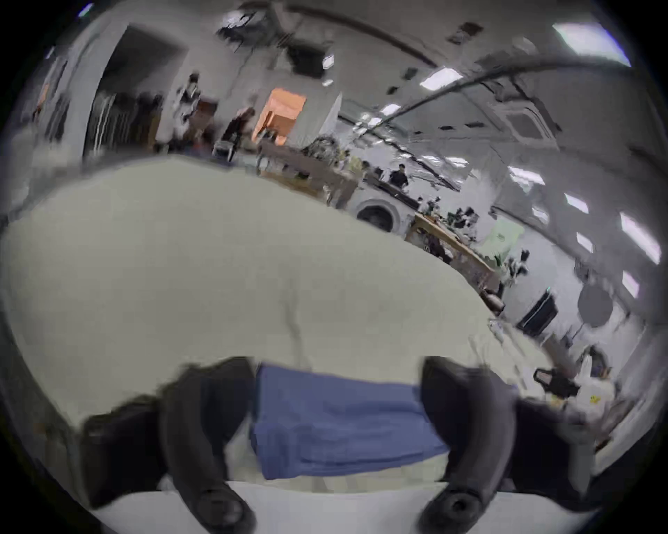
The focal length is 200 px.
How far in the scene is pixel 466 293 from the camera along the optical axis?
39.86 inches

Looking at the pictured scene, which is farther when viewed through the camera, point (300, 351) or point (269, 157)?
point (269, 157)

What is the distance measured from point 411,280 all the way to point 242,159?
3.863 metres

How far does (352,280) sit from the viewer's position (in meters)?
0.504

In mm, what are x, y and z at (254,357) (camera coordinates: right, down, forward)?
(-102, 115, 223)

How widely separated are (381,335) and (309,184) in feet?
6.831

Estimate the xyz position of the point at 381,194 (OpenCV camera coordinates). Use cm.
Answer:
(39.3, -60.3, 153.9)

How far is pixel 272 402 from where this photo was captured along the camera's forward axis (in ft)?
0.634

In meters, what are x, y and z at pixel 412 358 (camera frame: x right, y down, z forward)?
(0.163, 0.189, 0.364)

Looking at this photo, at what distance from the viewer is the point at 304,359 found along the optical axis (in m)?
0.258

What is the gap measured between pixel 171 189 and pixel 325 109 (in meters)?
6.350

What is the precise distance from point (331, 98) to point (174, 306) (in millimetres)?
6816

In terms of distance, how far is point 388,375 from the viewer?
300mm

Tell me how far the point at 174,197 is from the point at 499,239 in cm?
610.4

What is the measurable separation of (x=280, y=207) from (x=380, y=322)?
524 mm

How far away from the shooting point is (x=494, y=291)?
134.82 inches

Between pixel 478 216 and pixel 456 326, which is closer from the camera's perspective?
pixel 456 326

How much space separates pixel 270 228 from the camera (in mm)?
513

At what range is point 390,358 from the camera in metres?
0.337

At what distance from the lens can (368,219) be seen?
1694 mm

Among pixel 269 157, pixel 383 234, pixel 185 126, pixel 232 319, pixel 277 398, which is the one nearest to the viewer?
pixel 277 398

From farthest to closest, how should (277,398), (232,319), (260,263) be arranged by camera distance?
1. (260,263)
2. (232,319)
3. (277,398)

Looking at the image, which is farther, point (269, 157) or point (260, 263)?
point (269, 157)
